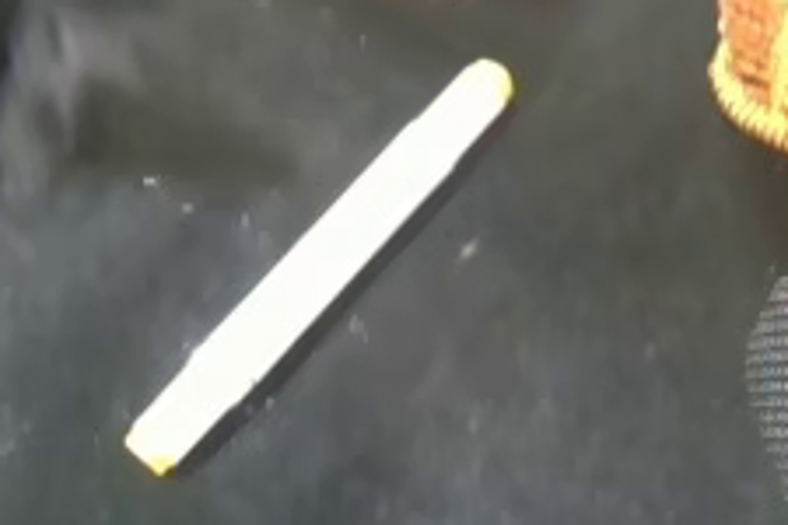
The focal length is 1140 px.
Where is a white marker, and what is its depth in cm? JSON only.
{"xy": [394, 183], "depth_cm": 32.9}
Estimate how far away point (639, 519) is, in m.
0.259
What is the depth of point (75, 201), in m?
0.391
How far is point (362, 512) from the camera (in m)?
0.288
